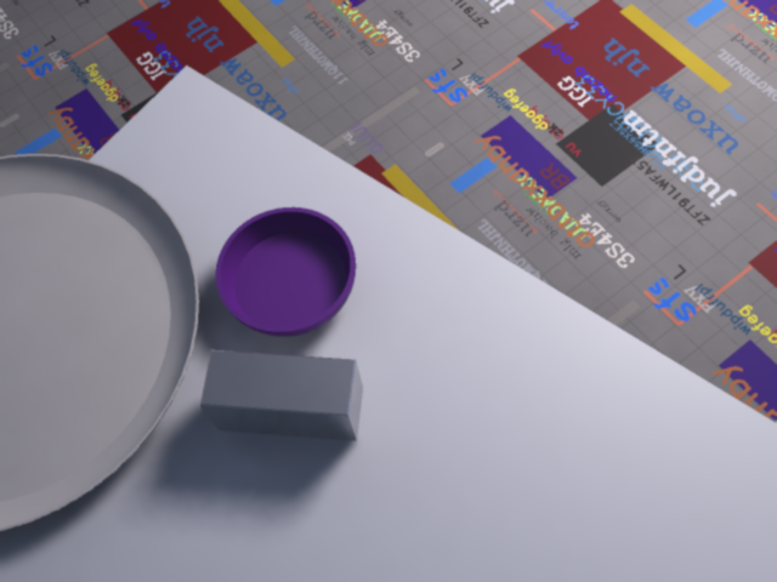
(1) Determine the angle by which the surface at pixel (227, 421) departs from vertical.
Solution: approx. 0 degrees
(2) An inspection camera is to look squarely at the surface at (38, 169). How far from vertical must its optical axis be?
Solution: approx. 36 degrees
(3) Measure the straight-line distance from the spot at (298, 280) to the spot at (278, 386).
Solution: approx. 8.7 cm
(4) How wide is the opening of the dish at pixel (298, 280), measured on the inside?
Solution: approx. 7.4 cm
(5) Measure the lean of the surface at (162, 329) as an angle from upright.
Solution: approx. 90 degrees
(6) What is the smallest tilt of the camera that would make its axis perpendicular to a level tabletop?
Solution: approx. 27 degrees
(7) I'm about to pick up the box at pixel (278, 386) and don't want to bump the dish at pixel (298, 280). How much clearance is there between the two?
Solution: approx. 2.1 cm
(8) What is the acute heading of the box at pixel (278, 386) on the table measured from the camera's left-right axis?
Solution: approx. 6 degrees
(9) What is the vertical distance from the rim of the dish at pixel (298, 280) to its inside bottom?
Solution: approx. 1.6 cm
